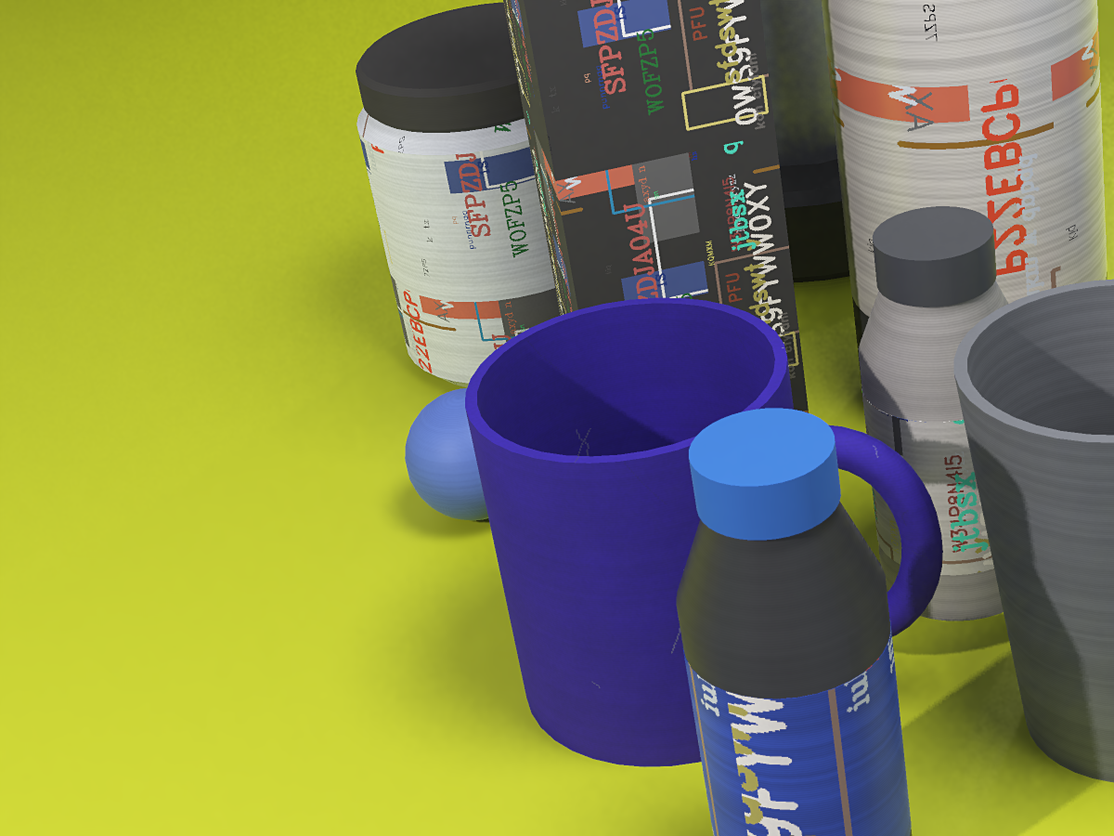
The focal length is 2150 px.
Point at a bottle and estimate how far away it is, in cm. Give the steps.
Location: (788, 639)
Edge pixels: (681, 638), (888, 616)
Size in the image = sqrt((888 - 681)**2 + (638 - 616)**2) = 208 px
True size ~ 4.3 cm
Distance from the camera = focal length * true size / size in the image = 2150 * 4.3 / 208 = 44.4 cm
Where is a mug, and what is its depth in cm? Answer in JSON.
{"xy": [635, 510], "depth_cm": 50.3}
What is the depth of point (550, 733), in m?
0.56
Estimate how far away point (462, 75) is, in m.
0.67
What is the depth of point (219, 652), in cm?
61.6
